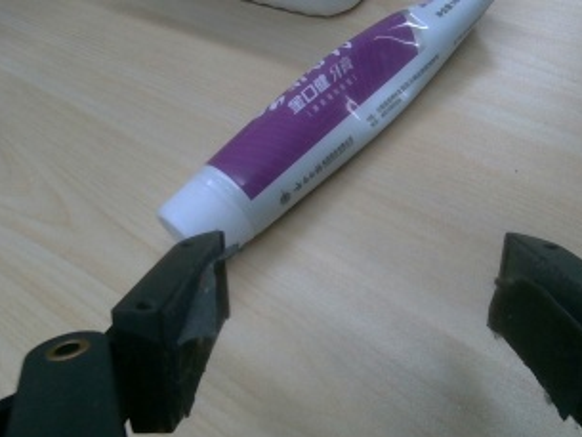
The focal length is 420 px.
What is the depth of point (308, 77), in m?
0.15
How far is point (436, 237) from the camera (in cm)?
14.7
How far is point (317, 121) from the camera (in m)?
0.15
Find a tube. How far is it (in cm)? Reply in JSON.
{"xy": [342, 102], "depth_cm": 15.4}
